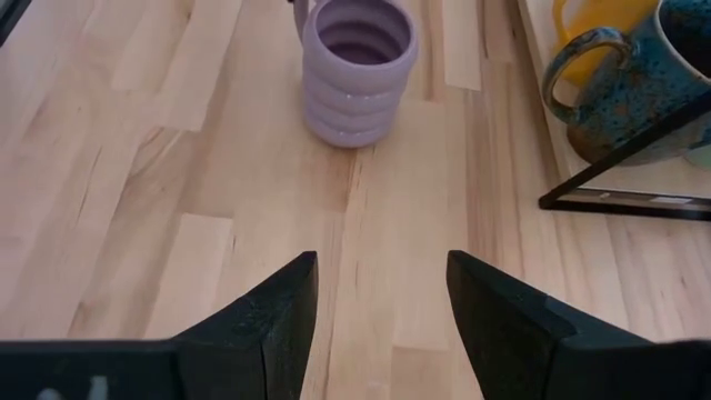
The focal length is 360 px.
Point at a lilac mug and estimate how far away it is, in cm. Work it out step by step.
Position in the image: (357, 32)
Endpoints: (303, 76), (412, 65)
Span in pixels = sqrt((412 - 303)^2 + (76 - 65)^2) = 110 px
True span: about 8.3 cm
Distance = focal length * true span / span in pixels = 360 * 8.3 / 110 = 27.2 cm
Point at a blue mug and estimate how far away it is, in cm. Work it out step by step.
Position in the image: (650, 77)
Endpoints: (612, 27), (667, 115)
Span in pixels = sqrt((667 - 612)^2 + (115 - 27)^2) = 104 px
True span: about 6.7 cm
Distance = focal length * true span / span in pixels = 360 * 6.7 / 104 = 23.2 cm
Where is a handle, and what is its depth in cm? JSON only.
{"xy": [601, 37], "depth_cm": 23.1}
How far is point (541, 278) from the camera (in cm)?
31.7
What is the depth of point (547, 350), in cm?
6.1
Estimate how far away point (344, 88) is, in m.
0.262
